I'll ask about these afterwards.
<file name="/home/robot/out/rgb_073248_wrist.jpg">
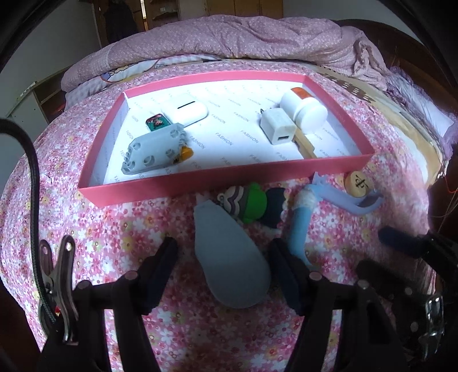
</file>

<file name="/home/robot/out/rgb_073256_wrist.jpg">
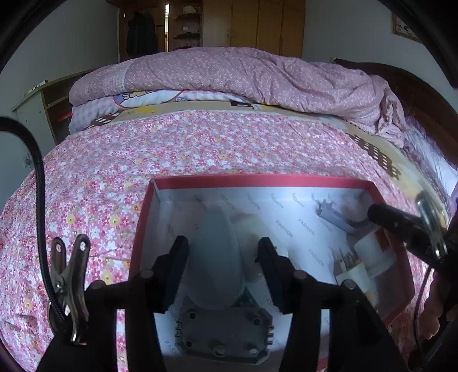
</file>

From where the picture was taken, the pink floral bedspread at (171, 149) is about 0.269 metres away.
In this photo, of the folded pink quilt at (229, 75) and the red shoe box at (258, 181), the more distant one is the folded pink quilt.
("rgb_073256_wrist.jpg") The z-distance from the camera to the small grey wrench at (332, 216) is 0.166 metres.
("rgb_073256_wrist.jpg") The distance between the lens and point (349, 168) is 0.283 metres.
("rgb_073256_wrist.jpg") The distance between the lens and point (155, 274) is 0.076 metres.
